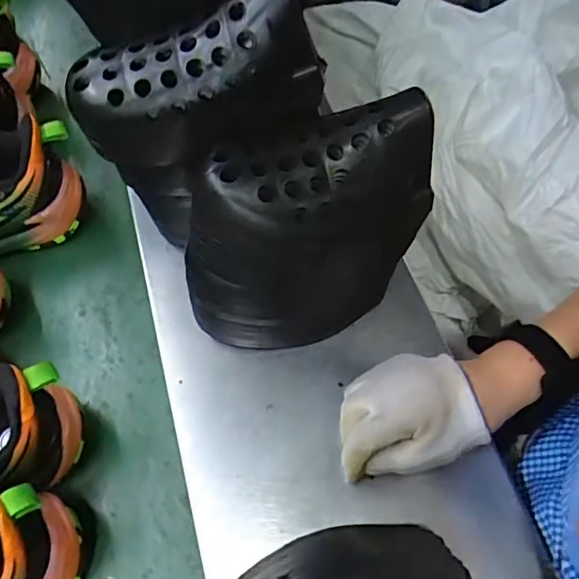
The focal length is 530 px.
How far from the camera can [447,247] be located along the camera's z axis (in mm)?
622

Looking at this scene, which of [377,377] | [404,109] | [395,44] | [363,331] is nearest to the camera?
[404,109]

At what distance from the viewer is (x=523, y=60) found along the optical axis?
61.3cm

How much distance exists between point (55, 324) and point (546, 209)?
1.737 ft

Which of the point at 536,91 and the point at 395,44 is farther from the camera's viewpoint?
the point at 395,44

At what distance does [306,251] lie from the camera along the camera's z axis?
13.96 inches

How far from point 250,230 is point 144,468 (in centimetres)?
23.8

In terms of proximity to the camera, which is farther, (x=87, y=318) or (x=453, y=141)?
(x=453, y=141)

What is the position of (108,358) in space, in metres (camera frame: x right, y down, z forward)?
(-0.168, 0.065, 0.495)

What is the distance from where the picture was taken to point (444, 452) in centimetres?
37.7

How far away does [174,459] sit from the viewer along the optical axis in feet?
1.45

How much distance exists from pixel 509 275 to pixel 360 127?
358 mm

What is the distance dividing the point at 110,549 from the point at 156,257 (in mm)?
249

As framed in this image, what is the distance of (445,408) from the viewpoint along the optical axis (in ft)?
1.23

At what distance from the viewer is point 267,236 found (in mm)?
338

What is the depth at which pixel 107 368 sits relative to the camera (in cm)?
49.0

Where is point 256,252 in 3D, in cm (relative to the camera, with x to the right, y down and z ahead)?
(-2.2, -2.4, 35.1)

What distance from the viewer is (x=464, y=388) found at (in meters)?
0.38

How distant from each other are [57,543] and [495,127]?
0.59 meters

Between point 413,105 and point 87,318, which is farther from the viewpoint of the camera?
point 87,318

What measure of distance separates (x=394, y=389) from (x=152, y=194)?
23.9 centimetres

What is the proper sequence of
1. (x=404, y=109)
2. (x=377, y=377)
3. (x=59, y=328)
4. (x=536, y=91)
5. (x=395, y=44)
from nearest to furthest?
(x=404, y=109), (x=377, y=377), (x=59, y=328), (x=536, y=91), (x=395, y=44)

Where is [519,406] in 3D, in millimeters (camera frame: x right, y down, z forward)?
(170, 87, 394)
